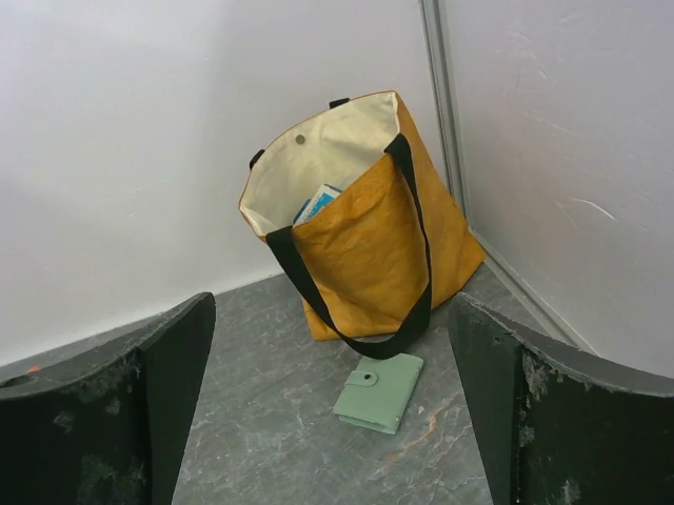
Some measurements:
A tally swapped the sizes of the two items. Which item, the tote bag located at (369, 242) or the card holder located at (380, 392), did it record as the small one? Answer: The tote bag.
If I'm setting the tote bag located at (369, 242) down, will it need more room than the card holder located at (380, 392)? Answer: Yes.
